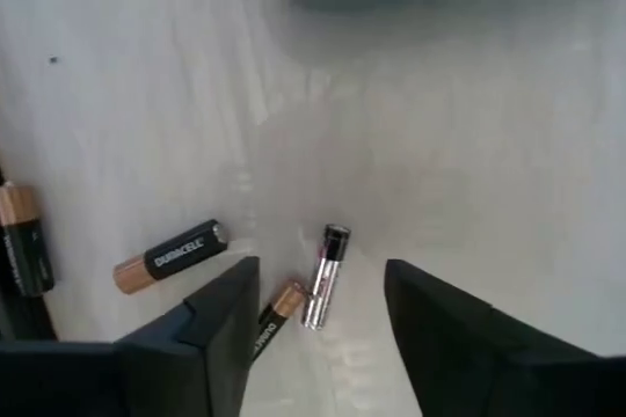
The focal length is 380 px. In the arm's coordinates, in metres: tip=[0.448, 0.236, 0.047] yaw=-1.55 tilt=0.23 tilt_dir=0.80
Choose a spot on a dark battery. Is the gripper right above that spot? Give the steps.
Dark battery: pixel (288, 301)
Spot straight below the gripper: (321, 244)
Offset right in the image ≈ -0.012 m
Offset up in the image ≈ -0.023 m
Image right, in the arm's axes = (cos(yaw), sin(yaw)) = (cos(-1.55), sin(-1.55)) = (0.021, -1.000)
Image up, in the arm's axes = (-sin(yaw), cos(yaw)) = (1.000, 0.021)
Move = offset right × image right + offset up × image up = -0.012 × (0.021, -1.000) + (-0.023) × (1.000, 0.021) = (-0.023, 0.012) m
Goal = tip + move = (0.448, 0.236) + (-0.023, 0.012) = (0.425, 0.248) m
Distance to move = √((-0.023)² + 0.012²) = 0.026 m
Lined up (within 0.02 m)? 0.026 ≥ 0.02, so no
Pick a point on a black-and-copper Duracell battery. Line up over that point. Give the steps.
Black-and-copper Duracell battery: pixel (199, 242)
Spot straight below the gripper: (321, 244)
Offset right in the image ≈ -0.047 m
Offset up in the image ≈ 0.000 m
Image right, in the arm's axes = (cos(yaw), sin(yaw)) = (cos(-1.55), sin(-1.55)) = (0.021, -1.000)
Image up, in the arm's axes = (-sin(yaw), cos(yaw)) = (1.000, 0.021)
Move = offset right × image right + offset up × image up = -0.047 × (0.021, -1.000) + 0.000 × (1.000, 0.021) = (-0.001, 0.047) m
Goal = tip + move = (0.448, 0.236) + (-0.001, 0.047) = (0.447, 0.283) m
Distance to move = √((-0.001)² + 0.047²) = 0.047 m
Lined up before the move (within 0.02 m)? 0.047 ≥ 0.02, so no
